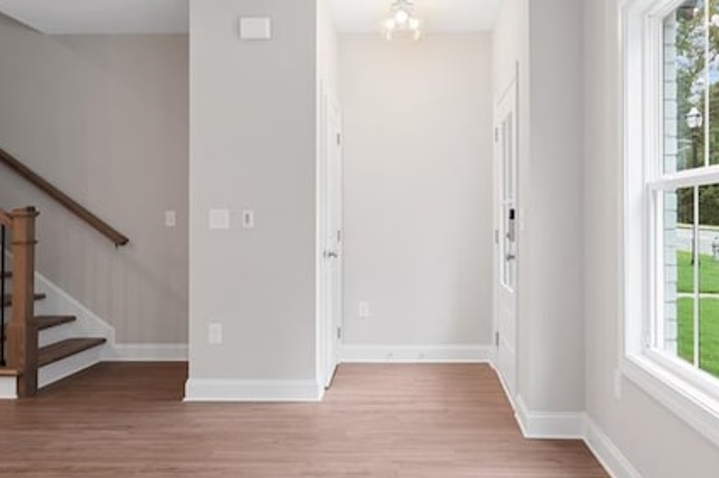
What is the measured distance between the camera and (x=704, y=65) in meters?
2.11

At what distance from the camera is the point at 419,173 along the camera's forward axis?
16.8 feet

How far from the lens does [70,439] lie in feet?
11.6

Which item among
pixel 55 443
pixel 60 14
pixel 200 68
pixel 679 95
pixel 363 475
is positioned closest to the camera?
pixel 679 95

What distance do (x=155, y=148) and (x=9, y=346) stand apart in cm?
186

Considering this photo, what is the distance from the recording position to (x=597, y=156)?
118 inches

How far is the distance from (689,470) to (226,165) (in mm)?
3108

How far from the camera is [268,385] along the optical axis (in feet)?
13.6

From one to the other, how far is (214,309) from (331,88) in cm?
179

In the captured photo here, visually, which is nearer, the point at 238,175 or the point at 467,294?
the point at 238,175

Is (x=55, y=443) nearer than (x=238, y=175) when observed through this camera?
Yes

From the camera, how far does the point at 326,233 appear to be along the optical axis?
14.6 ft

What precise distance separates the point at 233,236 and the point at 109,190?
1.86 meters

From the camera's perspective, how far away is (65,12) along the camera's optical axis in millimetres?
4790

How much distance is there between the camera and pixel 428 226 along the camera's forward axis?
513 centimetres

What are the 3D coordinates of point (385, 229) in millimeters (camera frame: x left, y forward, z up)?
(-222, 5166, 79)

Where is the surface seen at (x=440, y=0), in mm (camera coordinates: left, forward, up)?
(-562, 4302, 1658)

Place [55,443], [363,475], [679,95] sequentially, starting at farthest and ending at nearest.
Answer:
[55,443], [363,475], [679,95]

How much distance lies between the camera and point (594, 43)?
9.91 ft

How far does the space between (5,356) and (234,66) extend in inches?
96.5

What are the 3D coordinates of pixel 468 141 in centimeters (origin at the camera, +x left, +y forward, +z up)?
(-89, 506, 79)

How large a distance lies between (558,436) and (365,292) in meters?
2.23

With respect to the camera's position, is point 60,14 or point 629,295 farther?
point 60,14
